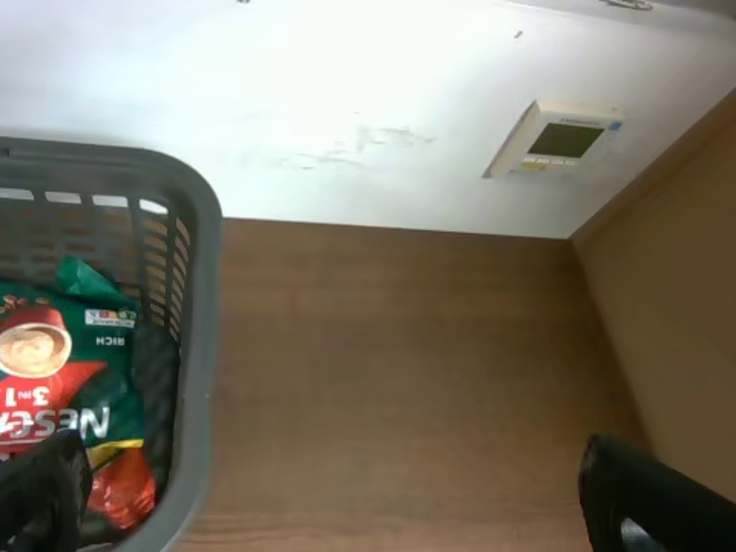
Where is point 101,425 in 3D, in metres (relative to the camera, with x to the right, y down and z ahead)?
(-0.234, 0.132, 0.422)

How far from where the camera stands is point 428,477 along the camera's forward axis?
59.7 cm

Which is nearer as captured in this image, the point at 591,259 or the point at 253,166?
the point at 253,166

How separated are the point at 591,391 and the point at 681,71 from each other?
425mm

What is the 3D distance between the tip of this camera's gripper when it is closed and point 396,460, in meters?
0.535

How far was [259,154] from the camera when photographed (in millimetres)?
615

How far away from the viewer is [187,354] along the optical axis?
31.6cm

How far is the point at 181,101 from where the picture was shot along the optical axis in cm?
53.0

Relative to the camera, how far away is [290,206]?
0.709 meters

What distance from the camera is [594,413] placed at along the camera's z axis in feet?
2.332

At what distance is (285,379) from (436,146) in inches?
13.80

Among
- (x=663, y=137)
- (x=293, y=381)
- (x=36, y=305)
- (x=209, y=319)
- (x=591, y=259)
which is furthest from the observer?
(x=591, y=259)

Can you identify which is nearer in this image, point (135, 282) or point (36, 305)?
point (36, 305)

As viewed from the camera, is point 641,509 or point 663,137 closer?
point 641,509

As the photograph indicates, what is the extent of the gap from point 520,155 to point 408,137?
0.153m

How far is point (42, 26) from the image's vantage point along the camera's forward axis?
439 mm

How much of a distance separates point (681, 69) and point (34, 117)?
729 mm

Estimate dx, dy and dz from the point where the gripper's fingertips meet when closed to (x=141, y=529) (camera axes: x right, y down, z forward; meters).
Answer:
(-0.116, 0.103, 0.165)

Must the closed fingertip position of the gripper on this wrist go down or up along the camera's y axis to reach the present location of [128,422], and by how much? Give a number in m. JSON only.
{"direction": "down", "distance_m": 0.100}

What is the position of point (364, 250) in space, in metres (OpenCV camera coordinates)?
(-0.007, -0.038, 0.747)

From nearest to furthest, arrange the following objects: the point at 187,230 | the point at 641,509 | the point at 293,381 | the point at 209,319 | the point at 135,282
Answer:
the point at 641,509
the point at 209,319
the point at 187,230
the point at 135,282
the point at 293,381

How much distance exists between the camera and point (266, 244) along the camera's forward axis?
70.5 centimetres

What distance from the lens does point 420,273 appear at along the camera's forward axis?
75.4 centimetres

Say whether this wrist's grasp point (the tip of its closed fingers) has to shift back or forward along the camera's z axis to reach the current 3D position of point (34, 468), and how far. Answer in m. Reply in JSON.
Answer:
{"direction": "back", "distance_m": 0.020}

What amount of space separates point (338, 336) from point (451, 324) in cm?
17.0

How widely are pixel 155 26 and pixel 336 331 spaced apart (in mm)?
406

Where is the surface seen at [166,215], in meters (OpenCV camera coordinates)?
(-0.174, -0.052, 0.417)
